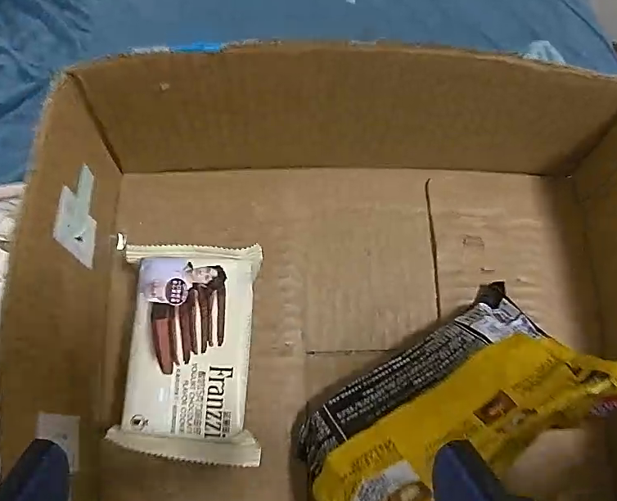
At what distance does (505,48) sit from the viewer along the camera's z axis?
88.4 cm

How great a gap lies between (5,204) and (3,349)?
0.627 ft

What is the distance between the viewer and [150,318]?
25.7cm

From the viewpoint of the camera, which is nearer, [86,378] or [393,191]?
[86,378]

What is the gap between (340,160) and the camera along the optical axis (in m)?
0.323

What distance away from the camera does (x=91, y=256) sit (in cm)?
26.4

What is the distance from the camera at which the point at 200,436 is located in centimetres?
23.7

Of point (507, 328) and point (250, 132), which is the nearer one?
point (507, 328)

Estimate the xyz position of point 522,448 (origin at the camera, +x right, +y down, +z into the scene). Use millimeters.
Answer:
(95, 82, 192)

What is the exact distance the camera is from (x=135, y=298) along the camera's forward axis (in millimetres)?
287

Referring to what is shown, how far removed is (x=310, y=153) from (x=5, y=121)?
653 mm

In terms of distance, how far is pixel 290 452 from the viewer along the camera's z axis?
26.1cm

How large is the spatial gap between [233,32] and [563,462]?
83.0 cm

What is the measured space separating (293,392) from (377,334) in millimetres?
60

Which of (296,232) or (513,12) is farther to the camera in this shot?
(513,12)

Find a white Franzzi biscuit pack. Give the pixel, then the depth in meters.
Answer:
(186,357), 0.251 meters

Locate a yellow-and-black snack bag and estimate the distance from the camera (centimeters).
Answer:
[457, 410], 21.3 centimeters

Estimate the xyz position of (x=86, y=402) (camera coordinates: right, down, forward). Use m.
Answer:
(-0.117, 0.080, 0.240)

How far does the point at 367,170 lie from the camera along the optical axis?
33.0 cm
